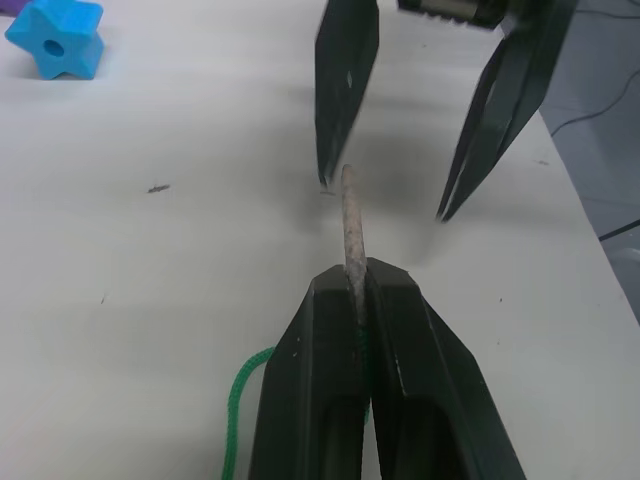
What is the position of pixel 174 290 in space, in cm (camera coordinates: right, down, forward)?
(-4.4, 1.5, 11.7)

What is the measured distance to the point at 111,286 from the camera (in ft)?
0.383

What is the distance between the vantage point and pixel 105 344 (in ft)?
0.349

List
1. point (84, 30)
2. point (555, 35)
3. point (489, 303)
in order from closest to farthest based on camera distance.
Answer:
point (555, 35), point (489, 303), point (84, 30)

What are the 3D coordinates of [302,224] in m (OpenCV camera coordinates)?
(-0.006, -0.005, 0.135)

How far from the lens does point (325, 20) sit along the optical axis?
0.361 ft

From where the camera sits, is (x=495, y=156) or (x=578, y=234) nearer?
(x=495, y=156)

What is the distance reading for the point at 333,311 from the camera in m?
0.072

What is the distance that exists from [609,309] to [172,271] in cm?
13.9

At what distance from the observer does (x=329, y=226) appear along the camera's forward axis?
13.5cm

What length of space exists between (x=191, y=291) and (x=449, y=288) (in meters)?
0.080

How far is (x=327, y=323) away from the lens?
70 millimetres

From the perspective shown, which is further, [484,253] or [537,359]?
[484,253]

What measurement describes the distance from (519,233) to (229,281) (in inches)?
4.05

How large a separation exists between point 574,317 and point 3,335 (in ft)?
0.549

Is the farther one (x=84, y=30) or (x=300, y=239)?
(x=84, y=30)

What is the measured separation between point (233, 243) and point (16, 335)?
64 millimetres

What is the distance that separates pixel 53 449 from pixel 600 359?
148 millimetres

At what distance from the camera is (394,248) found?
13.2 centimetres

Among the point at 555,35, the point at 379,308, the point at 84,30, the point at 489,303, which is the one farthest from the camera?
the point at 84,30

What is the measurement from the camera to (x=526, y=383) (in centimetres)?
10.9

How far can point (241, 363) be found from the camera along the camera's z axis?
0.106 m

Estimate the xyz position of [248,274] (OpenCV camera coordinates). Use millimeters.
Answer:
(-22, 11, 122)
